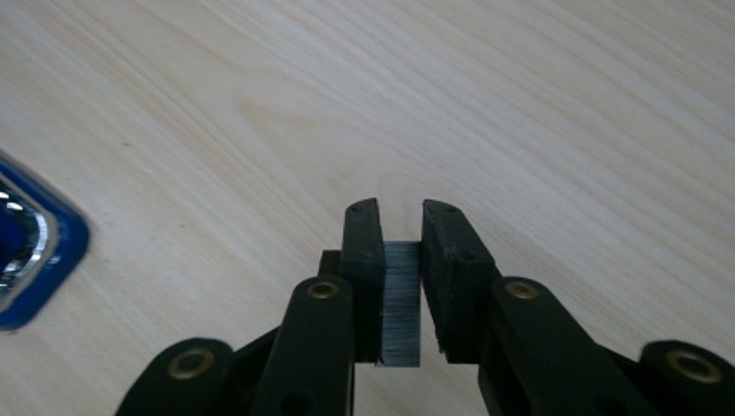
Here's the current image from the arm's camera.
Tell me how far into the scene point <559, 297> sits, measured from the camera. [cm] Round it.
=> 16
